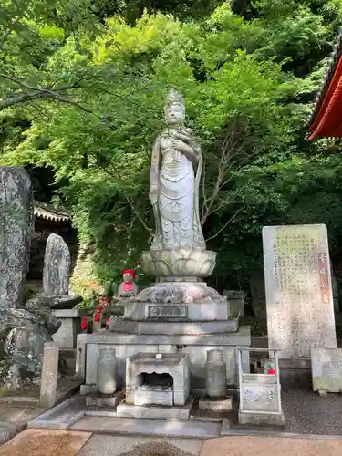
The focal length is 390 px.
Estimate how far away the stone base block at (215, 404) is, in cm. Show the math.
Opposite edges: (198, 406), (232, 404)
Physical span: about 39.2 cm
Span in pixels = sqrt((232 - 198)^2 + (406 - 404)^2) = 34 px
Depth = focal length * physical span / span in pixels = 390 * 39.2 / 34 = 449.6 cm
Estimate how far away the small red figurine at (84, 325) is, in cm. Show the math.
Opposite edges: (84, 315), (83, 332)
Physical span: about 37.1 cm
Span in pixels = sqrt((84 - 83)^2 + (332 - 315)^2) = 17 px
Depth = focal length * physical span / span in pixels = 390 * 37.1 / 17 = 851.1 cm
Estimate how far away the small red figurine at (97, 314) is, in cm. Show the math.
Opposite edges: (98, 306), (97, 321)
Physical span: about 33.5 cm
Span in pixels = sqrt((98 - 97)^2 + (321 - 306)^2) = 15 px
Depth = focal length * physical span / span in pixels = 390 * 33.5 / 15 = 871.0 cm
